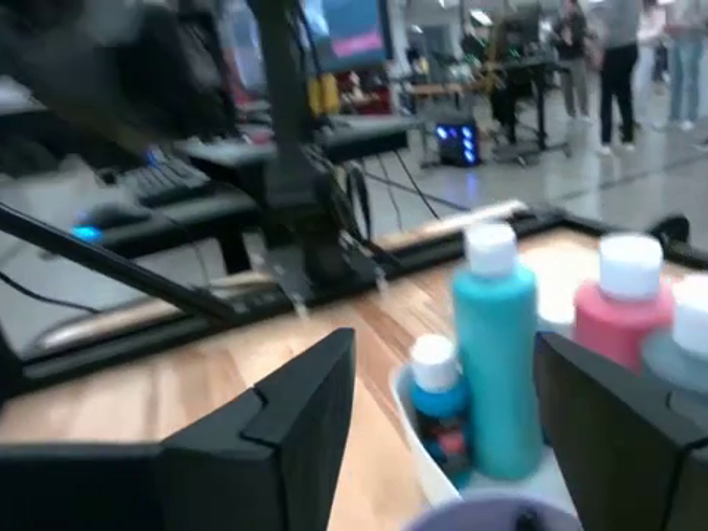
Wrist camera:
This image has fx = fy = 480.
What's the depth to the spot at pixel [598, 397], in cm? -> 7.3 cm
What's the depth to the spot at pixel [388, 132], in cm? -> 104.3 cm
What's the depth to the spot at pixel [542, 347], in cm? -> 9.7 cm
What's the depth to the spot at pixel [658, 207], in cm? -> 304.6 cm
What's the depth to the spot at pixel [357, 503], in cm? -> 31.4 cm
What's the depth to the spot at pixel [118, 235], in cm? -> 83.8 cm
